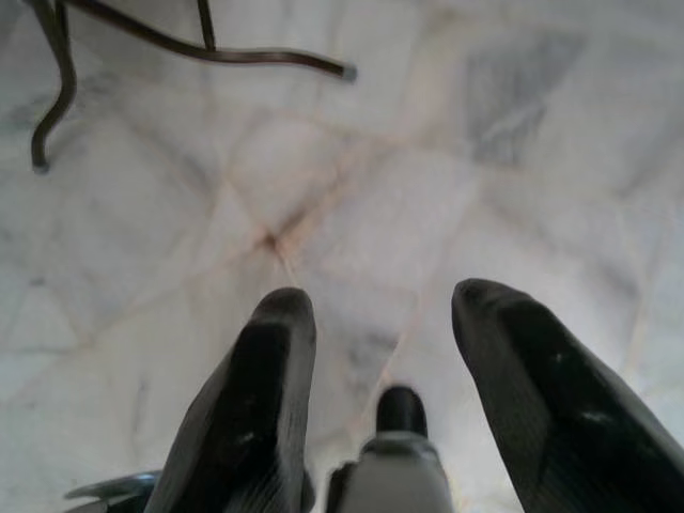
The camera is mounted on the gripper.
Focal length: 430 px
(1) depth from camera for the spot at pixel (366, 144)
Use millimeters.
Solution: 723
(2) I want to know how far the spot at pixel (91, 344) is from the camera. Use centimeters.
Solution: 77.8
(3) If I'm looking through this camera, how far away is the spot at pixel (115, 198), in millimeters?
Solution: 832
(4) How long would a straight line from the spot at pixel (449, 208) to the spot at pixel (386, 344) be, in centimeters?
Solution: 23.0
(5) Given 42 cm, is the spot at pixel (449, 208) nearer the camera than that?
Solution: no
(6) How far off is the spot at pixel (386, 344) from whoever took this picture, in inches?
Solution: 25.5
